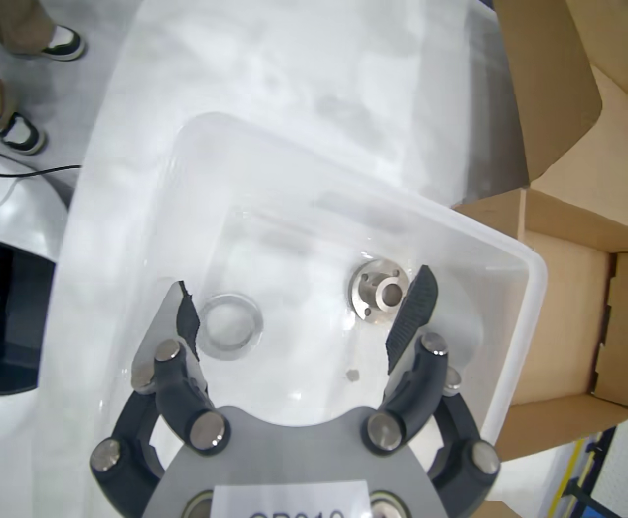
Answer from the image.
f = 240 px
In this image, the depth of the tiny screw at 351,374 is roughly 8.5 in.
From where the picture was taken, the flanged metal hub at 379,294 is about 7.5 in away.
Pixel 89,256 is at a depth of 6.5 in.
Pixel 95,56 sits 26.8 in from the camera.
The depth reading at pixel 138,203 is 6.7 in.
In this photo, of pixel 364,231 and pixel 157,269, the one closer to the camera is pixel 157,269.
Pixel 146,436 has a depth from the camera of 2.6 in.
